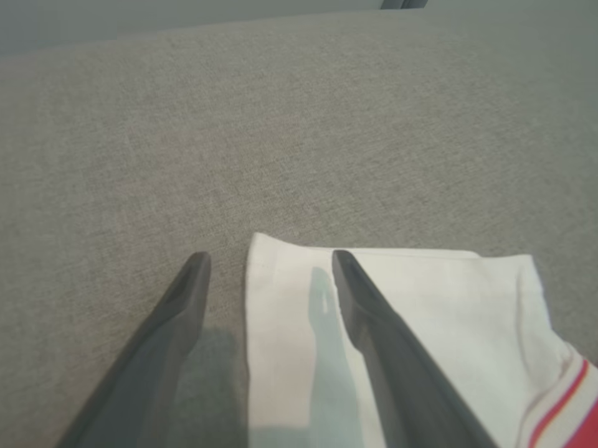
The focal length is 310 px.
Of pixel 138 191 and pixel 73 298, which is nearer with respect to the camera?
pixel 73 298

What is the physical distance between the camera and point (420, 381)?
0.061 metres

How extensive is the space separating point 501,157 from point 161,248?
0.210 m

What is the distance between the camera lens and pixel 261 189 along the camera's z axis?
139 millimetres

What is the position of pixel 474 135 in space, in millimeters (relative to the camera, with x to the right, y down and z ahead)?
(114, -58, 208)

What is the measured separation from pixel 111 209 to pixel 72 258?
23 millimetres

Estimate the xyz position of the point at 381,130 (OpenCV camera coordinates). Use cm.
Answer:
(4.7, -5.3, 18.2)

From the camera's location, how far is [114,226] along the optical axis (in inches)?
4.43

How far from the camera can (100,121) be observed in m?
0.135

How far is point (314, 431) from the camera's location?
102 millimetres

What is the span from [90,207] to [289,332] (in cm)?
9.2

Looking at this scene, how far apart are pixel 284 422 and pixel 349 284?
0.183 ft

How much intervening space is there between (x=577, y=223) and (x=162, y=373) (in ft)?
0.808

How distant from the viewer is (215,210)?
12.8cm

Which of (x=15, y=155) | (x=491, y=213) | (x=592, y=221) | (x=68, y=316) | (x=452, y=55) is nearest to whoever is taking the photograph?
(x=68, y=316)

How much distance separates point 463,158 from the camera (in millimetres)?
191

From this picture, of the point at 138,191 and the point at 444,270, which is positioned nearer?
the point at 138,191

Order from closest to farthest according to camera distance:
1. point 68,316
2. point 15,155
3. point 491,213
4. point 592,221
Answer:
point 68,316 < point 15,155 < point 491,213 < point 592,221

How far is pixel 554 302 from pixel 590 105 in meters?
0.254

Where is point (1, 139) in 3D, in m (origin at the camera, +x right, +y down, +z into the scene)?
(-0.127, -0.037, 0.119)

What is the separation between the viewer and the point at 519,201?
18.8cm

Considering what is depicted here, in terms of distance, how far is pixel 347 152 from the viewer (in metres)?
0.166

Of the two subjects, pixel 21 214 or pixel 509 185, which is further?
pixel 509 185
